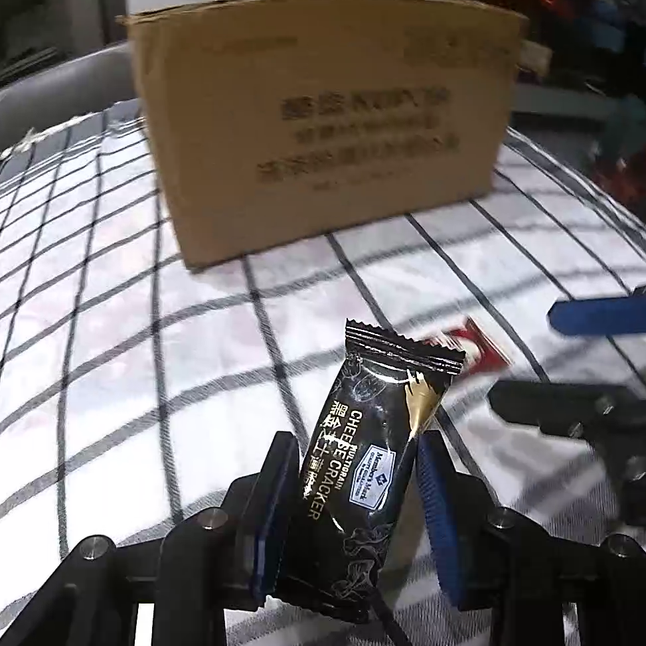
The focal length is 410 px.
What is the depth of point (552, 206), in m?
0.30
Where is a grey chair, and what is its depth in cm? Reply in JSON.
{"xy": [50, 101], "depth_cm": 46.3}
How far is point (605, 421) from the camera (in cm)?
9.8
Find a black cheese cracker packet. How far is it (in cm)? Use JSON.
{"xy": [368, 466], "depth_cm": 11.5}
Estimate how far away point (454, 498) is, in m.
0.09
